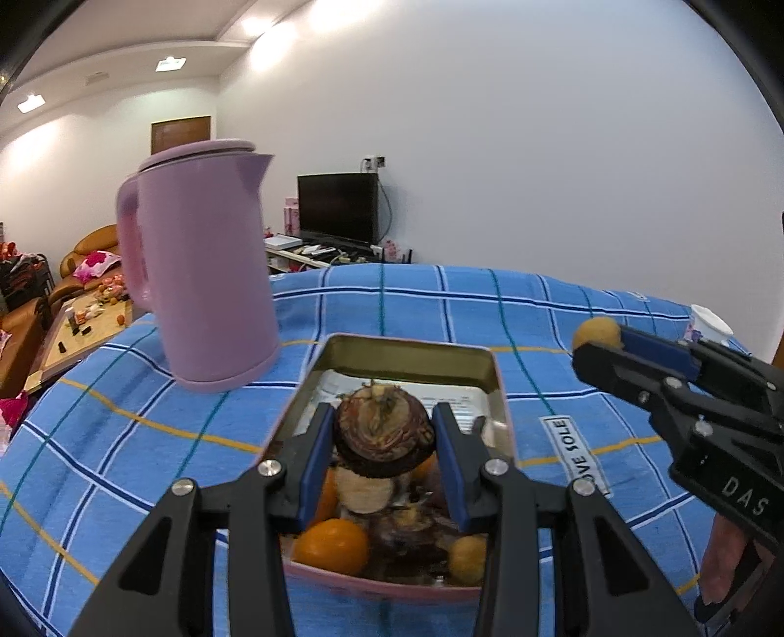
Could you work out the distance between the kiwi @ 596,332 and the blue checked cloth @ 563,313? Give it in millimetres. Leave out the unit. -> 304
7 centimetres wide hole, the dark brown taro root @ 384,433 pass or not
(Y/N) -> Y
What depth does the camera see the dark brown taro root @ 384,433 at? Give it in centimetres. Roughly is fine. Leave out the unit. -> 10
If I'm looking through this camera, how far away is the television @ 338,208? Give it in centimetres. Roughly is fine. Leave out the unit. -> 180
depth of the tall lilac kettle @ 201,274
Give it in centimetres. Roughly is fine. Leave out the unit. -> 21
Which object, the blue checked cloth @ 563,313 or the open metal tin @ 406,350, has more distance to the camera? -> blue checked cloth
